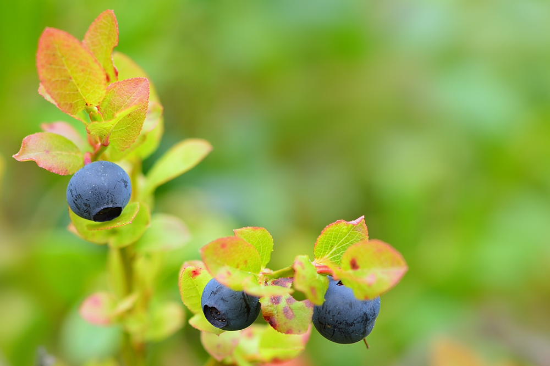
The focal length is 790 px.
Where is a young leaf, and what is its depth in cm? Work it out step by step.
Location: (69, 72)
Opposite edges: (44, 30), (89, 105)
Apparent size = √((89 - 44)² + (105 - 30)²) = 87 px
Real size ≈ 1.2 cm
Distance from the camera = focal length × real size / apparent size = 790 × 1.2 / 87 = 10.9 cm
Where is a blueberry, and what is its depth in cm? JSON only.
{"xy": [345, 315], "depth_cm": 11.3}
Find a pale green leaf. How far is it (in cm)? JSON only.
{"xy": [371, 269], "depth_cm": 10.4}
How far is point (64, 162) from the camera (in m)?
0.117
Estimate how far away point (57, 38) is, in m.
0.110
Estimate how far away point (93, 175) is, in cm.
11.3
